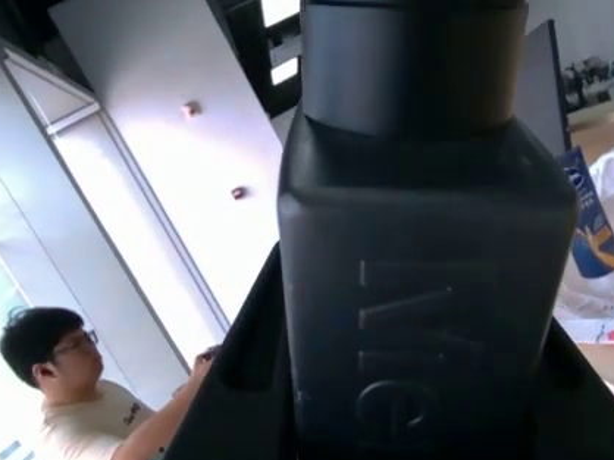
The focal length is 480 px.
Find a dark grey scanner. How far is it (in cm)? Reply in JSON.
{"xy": [406, 403], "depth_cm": 7.0}
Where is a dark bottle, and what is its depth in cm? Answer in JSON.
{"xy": [429, 200], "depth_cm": 5.5}
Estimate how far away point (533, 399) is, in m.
0.077
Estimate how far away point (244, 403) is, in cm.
7.6
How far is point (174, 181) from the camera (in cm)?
334.5
